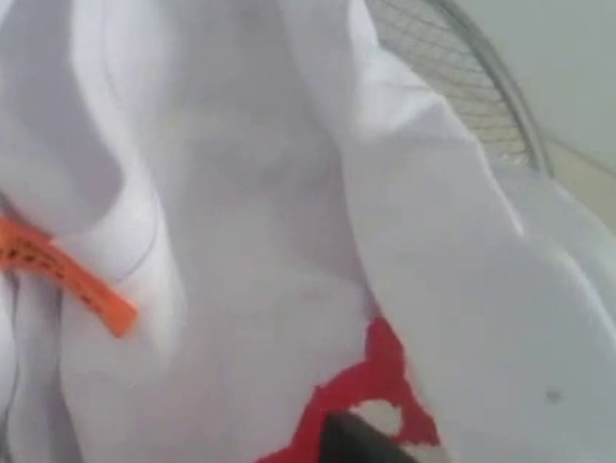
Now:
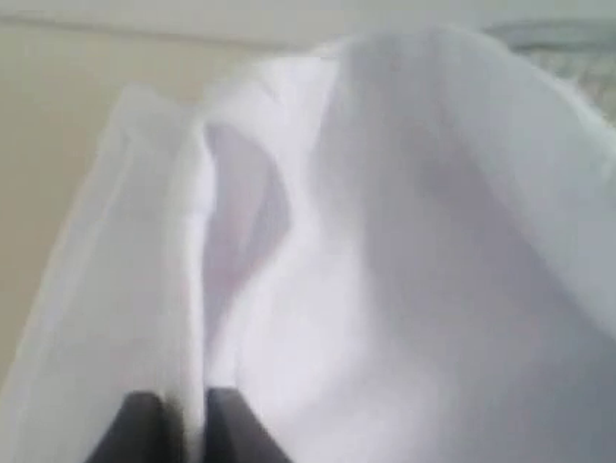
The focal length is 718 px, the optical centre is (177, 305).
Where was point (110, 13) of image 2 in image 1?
out of view
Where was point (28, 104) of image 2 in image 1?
out of view
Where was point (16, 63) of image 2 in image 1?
out of view
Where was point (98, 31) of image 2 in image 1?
out of view
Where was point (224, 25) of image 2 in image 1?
out of view
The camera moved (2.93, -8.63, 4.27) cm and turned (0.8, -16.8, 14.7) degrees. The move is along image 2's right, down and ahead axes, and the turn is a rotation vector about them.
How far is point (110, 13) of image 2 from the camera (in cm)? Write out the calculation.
Same point in image 1: out of view, so can't triangulate
Depth ≈ 28.4 cm
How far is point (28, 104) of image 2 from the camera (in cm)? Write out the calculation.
Same point in image 1: out of view, so can't triangulate
Depth ≈ 28.0 cm
